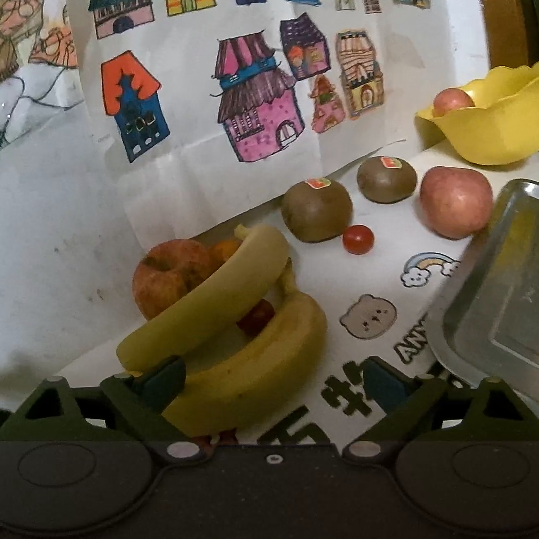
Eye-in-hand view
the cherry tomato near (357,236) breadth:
2.6 centimetres
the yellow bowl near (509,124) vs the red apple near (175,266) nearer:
the red apple
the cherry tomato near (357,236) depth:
24.0 centimetres
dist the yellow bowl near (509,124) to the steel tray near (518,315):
23.4 centimetres
